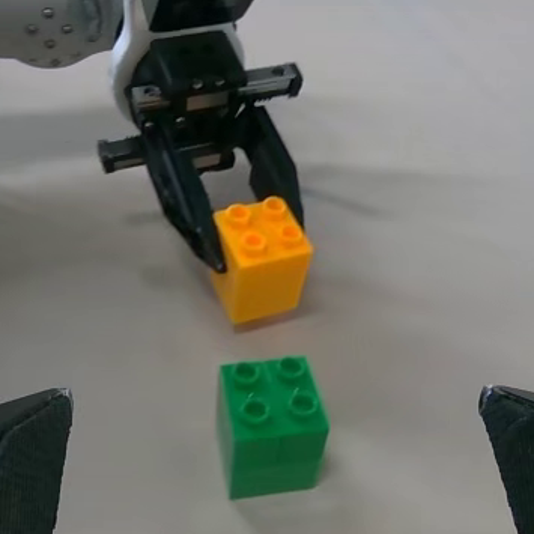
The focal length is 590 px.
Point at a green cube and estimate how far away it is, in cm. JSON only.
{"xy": [274, 424], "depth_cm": 19.2}
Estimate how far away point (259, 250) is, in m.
0.240
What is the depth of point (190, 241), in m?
0.259
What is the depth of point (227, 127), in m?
0.283
